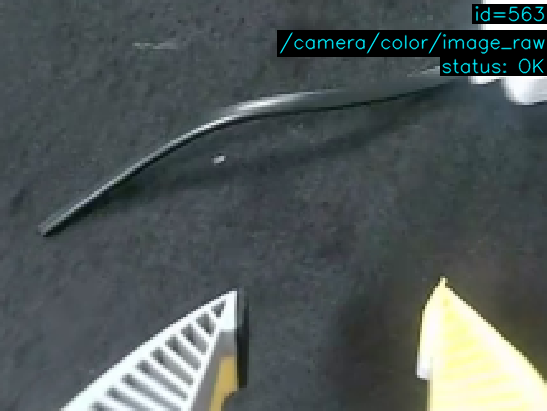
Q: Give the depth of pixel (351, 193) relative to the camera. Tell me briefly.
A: Estimated at 165 mm.
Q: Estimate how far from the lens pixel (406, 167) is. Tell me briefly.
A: 164 mm, roughly.
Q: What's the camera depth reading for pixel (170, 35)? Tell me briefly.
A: Estimated at 193 mm.
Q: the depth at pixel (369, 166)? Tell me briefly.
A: Approximately 166 mm.
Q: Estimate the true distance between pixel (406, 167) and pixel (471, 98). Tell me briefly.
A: Approximately 26 mm.
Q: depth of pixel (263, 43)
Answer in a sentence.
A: The camera is 184 mm from pixel (263, 43).
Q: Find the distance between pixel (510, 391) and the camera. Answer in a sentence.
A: Its depth is about 100 mm.
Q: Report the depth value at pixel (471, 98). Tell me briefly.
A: Roughly 165 mm from the viewpoint.
